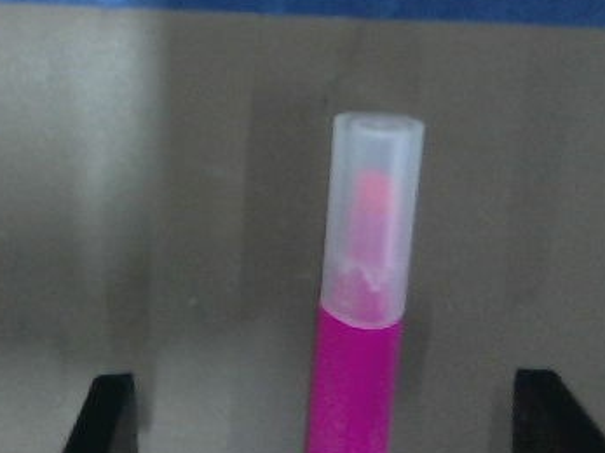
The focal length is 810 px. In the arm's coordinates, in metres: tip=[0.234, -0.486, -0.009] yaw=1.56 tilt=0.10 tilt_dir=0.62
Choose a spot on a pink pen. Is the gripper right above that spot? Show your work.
Pink pen: pixel (377, 147)
Where the gripper would land: (321, 406)
Offset right in the picture ≈ 0.009 m
Offset up in the picture ≈ 0.054 m
Picture right, in the arm's axes = (cos(yaw), sin(yaw)) = (cos(1.56), sin(1.56)) = (0.011, 1.000)
Picture up, in the arm's axes = (-sin(yaw), cos(yaw)) = (-1.000, 0.011)
Move = offset right · picture right + offset up · picture up = 0.009 · (0.011, 1.000) + 0.054 · (-1.000, 0.011) = (-0.054, 0.010) m
Goal = tip + move = (0.234, -0.486) + (-0.054, 0.010) = (0.180, -0.476) m
Length of the move = √((-0.054)² + 0.010²) = 0.055 m
Lined up (within 0.02 m)? 0.055 ≥ 0.02, so no
